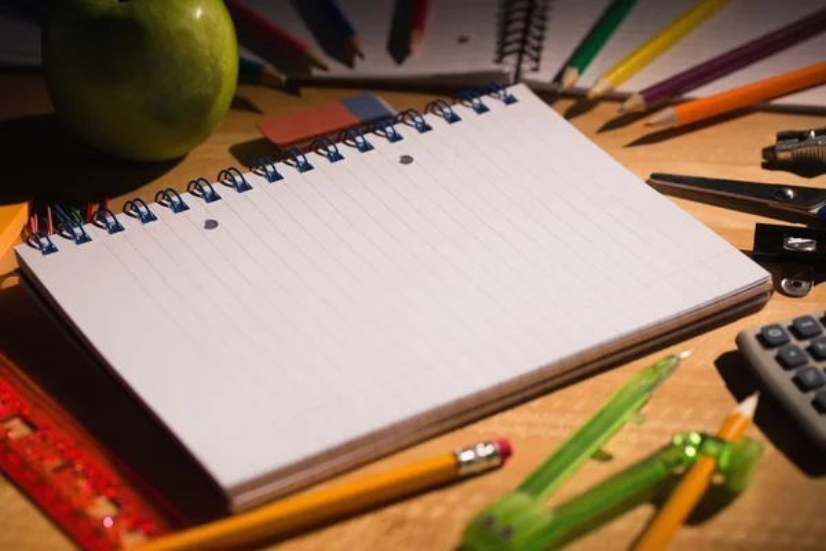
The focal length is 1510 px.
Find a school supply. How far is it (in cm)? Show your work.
Position in the image: (379, 289)
Opposite edges: (76, 334), (715, 234)
Size in pixels = sqrt((715 - 76)**2 + (334 - 234)**2) = 647 px
Physical size ~ 23.0 cm
Depth = focal length * physical size / size in pixels = 1510 * 23.0 / 647 = 53.7 cm
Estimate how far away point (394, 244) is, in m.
0.553
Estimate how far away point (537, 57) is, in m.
0.682
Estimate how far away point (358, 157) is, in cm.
59.3
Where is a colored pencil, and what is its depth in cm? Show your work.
Position in the image: (260, 73)
Opposite edges: (238, 65), (287, 83)
Size in pixels = sqrt((287 - 238)**2 + (83 - 65)**2) = 52 px
Physical size ~ 2.3 cm
Depth = focal length * physical size / size in pixels = 1510 * 2.3 / 52 = 66.8 cm
